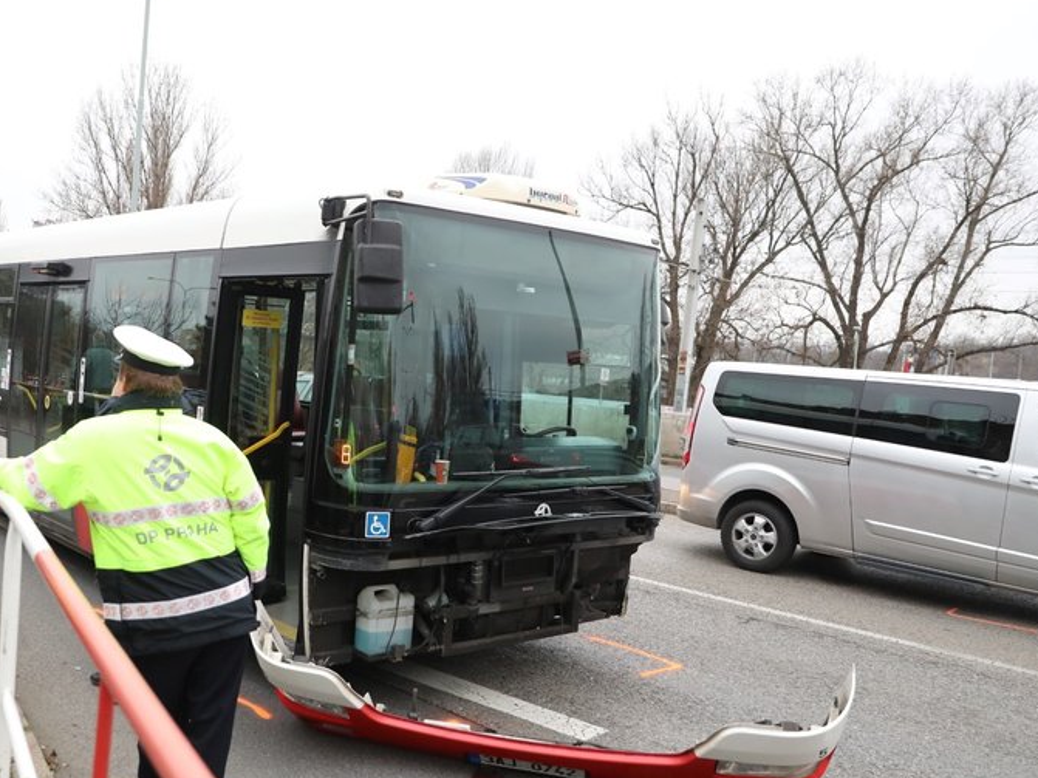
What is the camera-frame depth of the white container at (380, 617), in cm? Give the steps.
Edge pixels: (384, 584), (384, 658)
Physical size across the line of sight ≈ 36.6 cm
Apparent size = 658 - 584 = 74 px
Focal length ≈ 990 px
Distance from the camera = focal length × physical size / apparent size = 990 × 36.6 / 74 = 489.6 cm
